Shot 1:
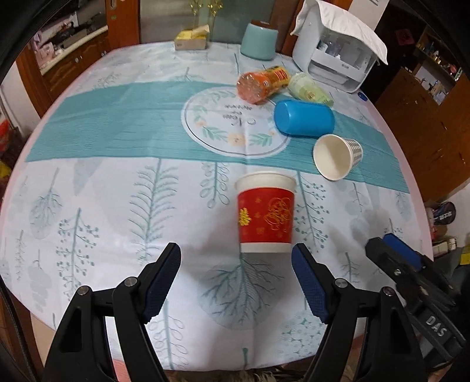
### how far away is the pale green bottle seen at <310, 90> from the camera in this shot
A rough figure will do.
32 centimeters

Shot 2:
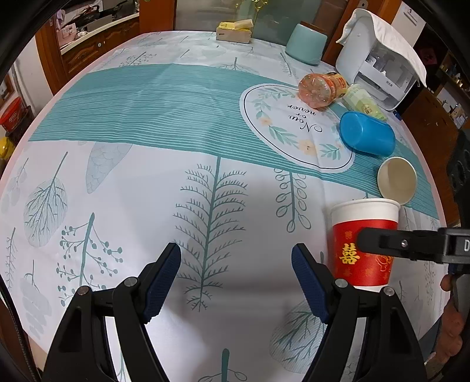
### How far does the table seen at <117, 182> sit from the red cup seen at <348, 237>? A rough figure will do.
21 centimeters

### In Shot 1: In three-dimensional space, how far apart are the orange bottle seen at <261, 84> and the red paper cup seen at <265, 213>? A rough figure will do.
25 centimeters

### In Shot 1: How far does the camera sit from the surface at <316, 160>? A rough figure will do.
28 centimeters

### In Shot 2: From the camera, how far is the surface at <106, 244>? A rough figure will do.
13 centimeters

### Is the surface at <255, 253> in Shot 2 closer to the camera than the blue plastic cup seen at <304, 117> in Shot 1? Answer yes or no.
yes

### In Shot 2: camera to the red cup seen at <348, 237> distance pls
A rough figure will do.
12 centimeters

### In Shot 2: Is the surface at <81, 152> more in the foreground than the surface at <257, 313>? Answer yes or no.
no

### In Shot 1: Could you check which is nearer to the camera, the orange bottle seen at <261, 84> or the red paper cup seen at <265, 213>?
the red paper cup

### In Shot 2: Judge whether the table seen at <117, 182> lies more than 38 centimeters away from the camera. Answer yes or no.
no

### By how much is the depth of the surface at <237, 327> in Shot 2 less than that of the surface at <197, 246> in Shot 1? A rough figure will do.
8 centimeters

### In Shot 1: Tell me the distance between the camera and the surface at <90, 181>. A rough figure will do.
20 centimeters

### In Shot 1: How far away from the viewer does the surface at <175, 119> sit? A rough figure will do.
27 centimeters

